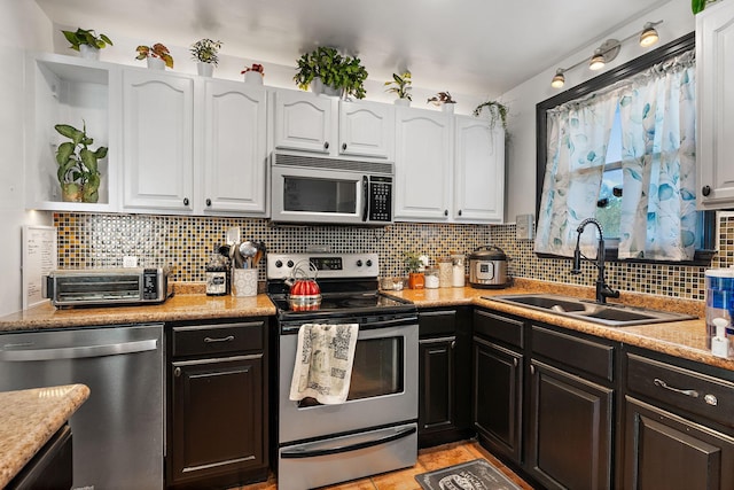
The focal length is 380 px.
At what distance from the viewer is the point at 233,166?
2.26 meters

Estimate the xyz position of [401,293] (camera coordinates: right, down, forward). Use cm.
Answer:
(25, 34, 269)

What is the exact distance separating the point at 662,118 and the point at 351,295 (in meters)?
2.01

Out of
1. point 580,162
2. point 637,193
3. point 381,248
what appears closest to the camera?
point 637,193

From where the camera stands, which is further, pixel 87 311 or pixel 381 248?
pixel 381 248

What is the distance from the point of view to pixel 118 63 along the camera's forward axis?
2207 mm

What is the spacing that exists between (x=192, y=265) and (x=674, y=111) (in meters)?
2.82

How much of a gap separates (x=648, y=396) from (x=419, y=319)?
110 centimetres

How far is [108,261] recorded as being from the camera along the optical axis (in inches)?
90.4

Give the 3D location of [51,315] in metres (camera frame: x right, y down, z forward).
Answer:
(-1.44, 0.32, 1.74)

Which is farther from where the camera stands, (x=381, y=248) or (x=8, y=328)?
(x=381, y=248)

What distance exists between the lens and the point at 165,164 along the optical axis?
84.4 inches

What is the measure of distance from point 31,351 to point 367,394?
5.00 ft

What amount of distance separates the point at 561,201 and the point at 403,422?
1731mm

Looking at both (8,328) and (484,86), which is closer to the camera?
(8,328)

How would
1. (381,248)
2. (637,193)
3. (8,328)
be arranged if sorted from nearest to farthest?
(8,328) → (637,193) → (381,248)

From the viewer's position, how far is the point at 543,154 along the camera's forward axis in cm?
274

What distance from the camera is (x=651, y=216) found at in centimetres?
196

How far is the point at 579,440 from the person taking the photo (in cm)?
165

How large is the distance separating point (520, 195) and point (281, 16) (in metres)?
2.06

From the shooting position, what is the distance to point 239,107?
2256mm

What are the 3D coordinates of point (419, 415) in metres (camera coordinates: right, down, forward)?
(0.30, 0.99, 2.21)

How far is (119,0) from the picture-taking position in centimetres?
197
